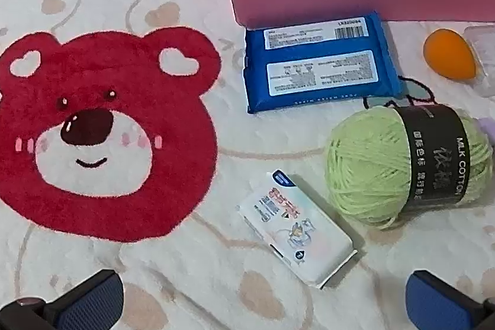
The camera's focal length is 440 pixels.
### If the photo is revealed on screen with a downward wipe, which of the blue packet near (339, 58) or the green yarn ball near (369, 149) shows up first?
the blue packet

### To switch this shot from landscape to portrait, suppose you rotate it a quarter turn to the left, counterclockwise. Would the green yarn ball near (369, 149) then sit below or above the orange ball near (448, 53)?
below

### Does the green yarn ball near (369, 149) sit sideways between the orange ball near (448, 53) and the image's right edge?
no

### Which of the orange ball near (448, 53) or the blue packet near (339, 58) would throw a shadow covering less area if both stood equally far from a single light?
the orange ball

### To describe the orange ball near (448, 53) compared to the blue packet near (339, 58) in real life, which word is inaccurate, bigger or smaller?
bigger

